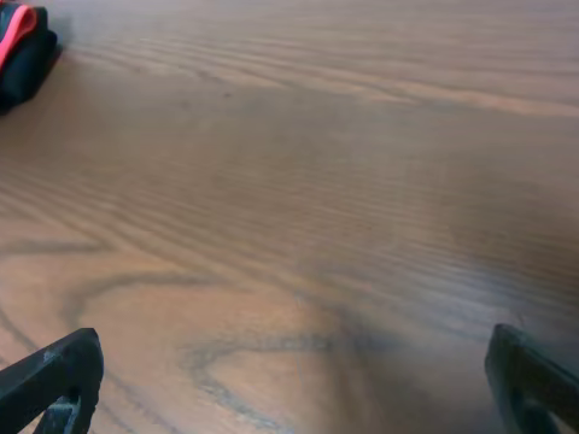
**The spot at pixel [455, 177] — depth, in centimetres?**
Roughly 24.7 cm.

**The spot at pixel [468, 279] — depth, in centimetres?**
Roughly 20.7 cm.

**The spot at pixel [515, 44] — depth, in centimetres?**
Roughly 31.0 cm.

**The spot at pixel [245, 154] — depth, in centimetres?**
Roughly 29.5 cm.

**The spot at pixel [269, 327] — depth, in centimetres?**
Roughly 21.3 cm.

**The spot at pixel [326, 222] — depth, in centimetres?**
Roughly 24.6 cm.

